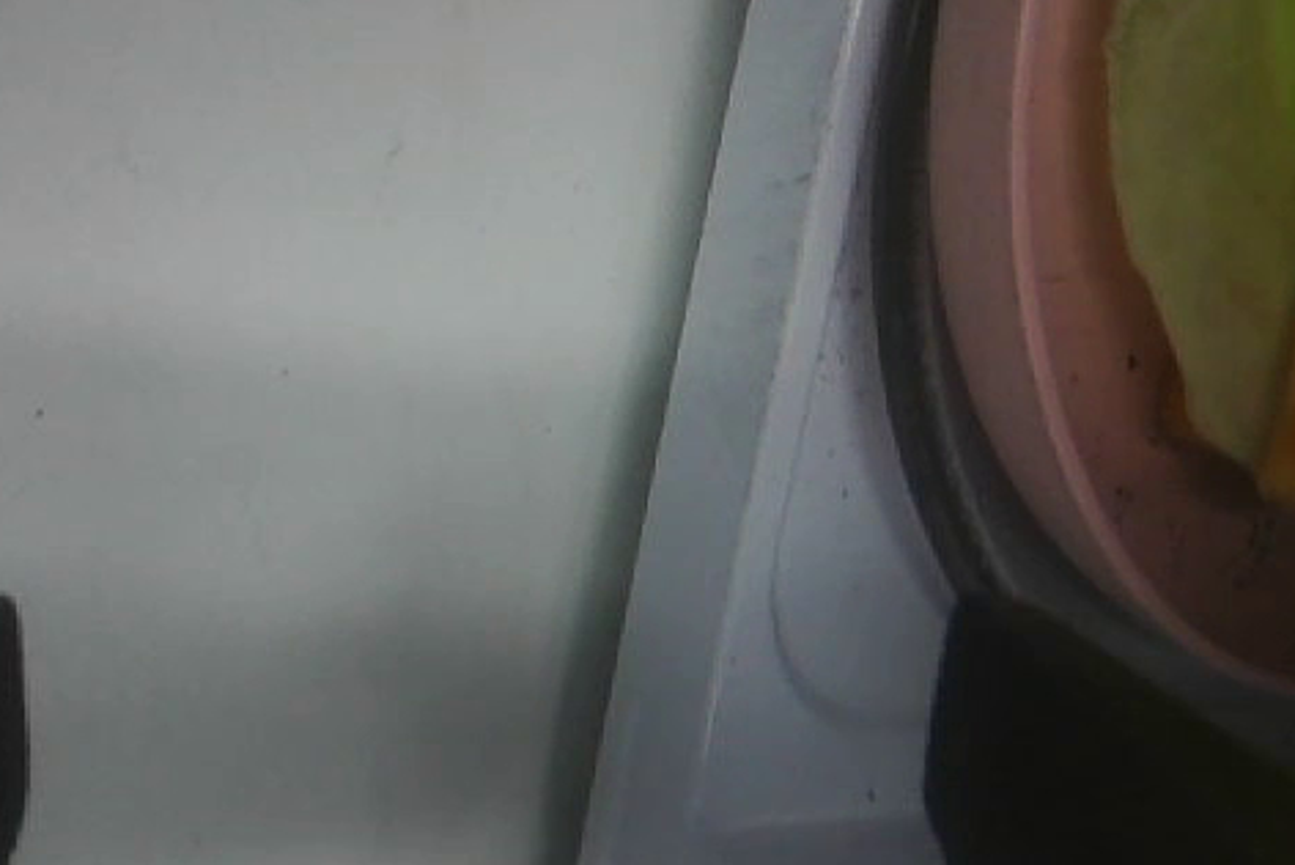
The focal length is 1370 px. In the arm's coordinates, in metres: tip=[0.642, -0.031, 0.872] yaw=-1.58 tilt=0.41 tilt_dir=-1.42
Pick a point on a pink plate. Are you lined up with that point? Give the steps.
Pink plate: pixel (1257, 586)
Where the gripper would land: (173, 321)
Error right in the image ≈ 0.178 m
Error up in the image ≈ -0.049 m
Image right, in the arm's axes = (cos(yaw), sin(yaw)) = (cos(-1.58), sin(-1.58)) = (-0.009, -1.000)
Image up, in the arm's axes = (-sin(yaw), cos(yaw)) = (1.000, -0.009)
Move = error right × image right + error up × image up = 0.178 × (-0.009, -1.000) + (-0.049) × (1.000, -0.009) = (-0.051, -0.178) m
New position = tip + move = (0.642, -0.031) + (-0.051, -0.178) = (0.591, -0.209) m
Length of the move = √((-0.051)² + (-0.178)²) = 0.185 m
Lined up (within 0.02 m)? 0.185 ≥ 0.02, so no
